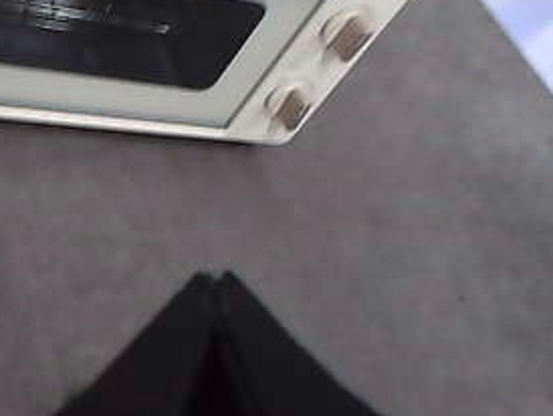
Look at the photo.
Distance, point (239,388) to point (63,3)? Use metres. Tell me briefly.
About 0.449 metres, straight-line.

how far between point (194,184) and point (114,184)
Use metres. Answer in a sentence.
It comes to 0.069 metres.

Using depth, how far is point (445,251) from point (156,301)? Use metres. Answer in a sentence.
My estimate is 0.299 metres.

What's the distance from my viewpoint to point (63,3)? Use metres. Tell me briefly.
Close to 0.510 metres.

How far away does point (445,251) sit from the point where this was shot? Use metres. Tell me briefly.
0.788 metres or so.

